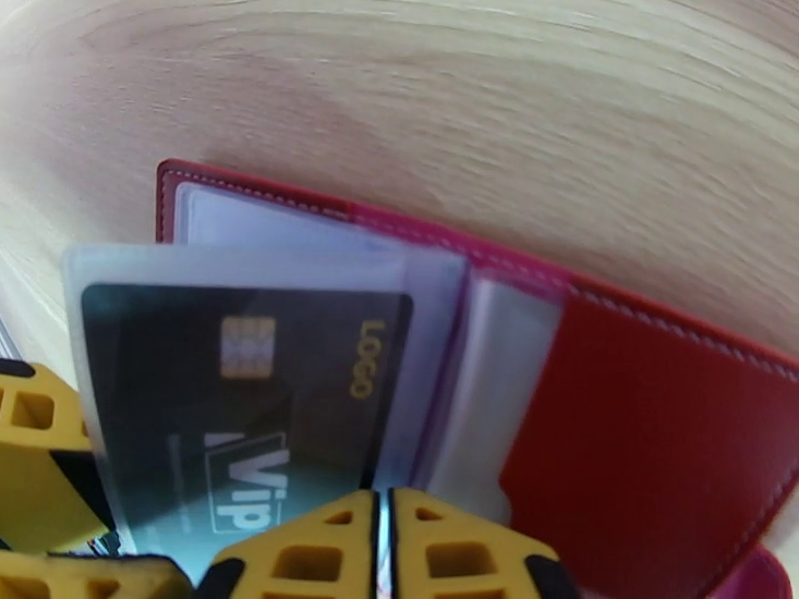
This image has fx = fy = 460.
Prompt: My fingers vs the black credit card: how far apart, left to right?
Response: The lateral offset of the black credit card from the gripper fingertips is 24 mm to the left.

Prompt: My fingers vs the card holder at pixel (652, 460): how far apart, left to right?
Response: The lateral offset of the card holder at pixel (652, 460) from the gripper fingertips is 45 mm to the right.

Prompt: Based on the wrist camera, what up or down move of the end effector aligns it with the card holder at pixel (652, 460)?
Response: The TCP, moving up or down in the tool frame to center on the card holder at pixel (652, 460), needs to go 28 mm up.

